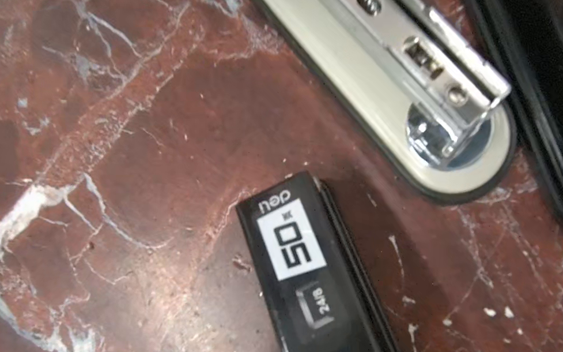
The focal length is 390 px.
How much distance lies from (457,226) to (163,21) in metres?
0.135

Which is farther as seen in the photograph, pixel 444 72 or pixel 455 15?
pixel 455 15

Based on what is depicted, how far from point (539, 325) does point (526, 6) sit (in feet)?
0.322

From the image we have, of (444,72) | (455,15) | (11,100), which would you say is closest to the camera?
(444,72)

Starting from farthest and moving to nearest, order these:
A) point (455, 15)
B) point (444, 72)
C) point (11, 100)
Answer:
point (11, 100) > point (455, 15) > point (444, 72)

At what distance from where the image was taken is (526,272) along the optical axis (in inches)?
4.78

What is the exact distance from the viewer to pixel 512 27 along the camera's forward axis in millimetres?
129

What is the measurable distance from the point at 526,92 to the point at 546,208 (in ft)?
0.121

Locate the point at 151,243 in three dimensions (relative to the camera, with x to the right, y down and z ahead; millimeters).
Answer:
(-49, 25, 153)

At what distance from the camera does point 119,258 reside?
15.5 centimetres

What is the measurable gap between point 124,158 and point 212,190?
0.125 feet

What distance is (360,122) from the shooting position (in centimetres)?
13.8

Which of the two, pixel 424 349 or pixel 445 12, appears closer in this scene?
pixel 424 349

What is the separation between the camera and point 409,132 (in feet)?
0.424

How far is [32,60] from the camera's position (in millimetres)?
180

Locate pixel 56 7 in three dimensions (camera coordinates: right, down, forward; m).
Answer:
(-0.091, -0.063, 0.182)

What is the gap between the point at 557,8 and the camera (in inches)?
4.55

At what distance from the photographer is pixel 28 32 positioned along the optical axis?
7.18 inches

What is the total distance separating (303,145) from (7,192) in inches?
4.79

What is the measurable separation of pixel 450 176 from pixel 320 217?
4.8 cm

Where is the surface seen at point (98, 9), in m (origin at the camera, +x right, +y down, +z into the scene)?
(-0.072, -0.061, 0.177)

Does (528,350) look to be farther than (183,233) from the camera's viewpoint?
No

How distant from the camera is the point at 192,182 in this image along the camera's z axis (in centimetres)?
15.4
